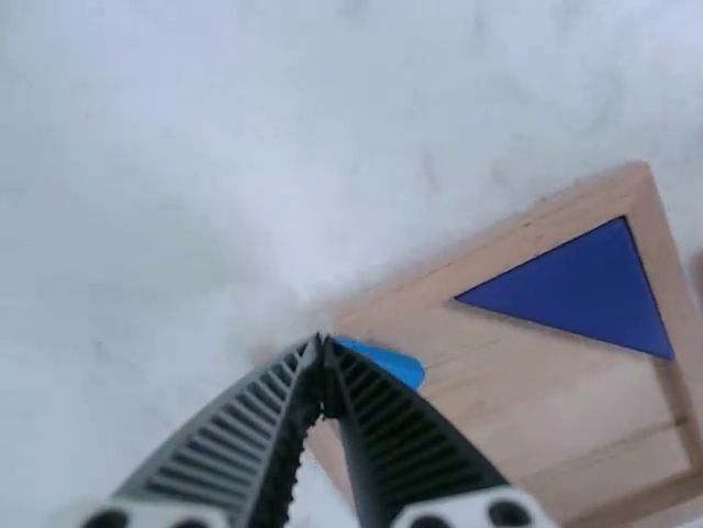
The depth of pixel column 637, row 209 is 12 cm.
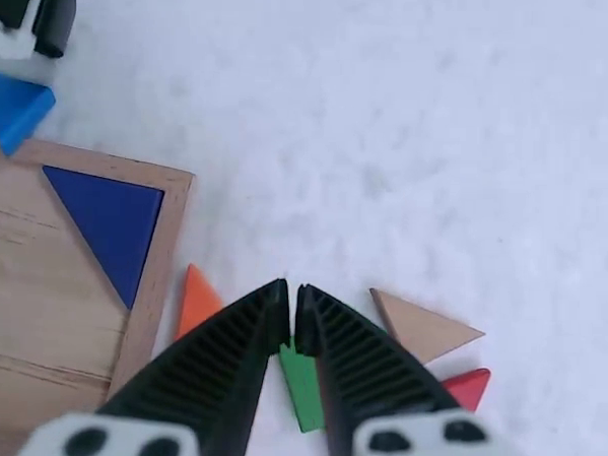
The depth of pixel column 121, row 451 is 7 cm.
